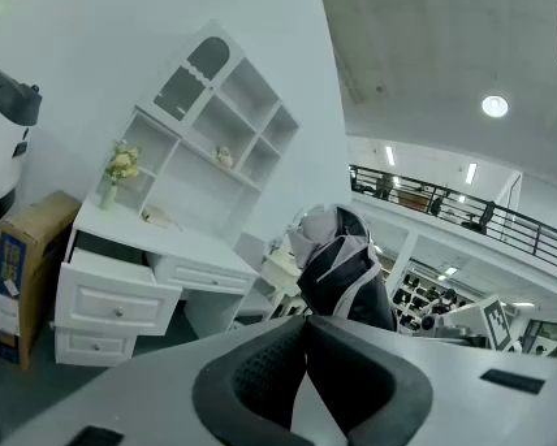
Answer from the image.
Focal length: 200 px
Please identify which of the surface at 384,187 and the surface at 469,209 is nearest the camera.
The surface at 469,209.
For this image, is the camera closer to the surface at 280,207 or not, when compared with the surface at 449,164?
Yes.
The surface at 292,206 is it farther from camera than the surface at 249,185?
Yes.
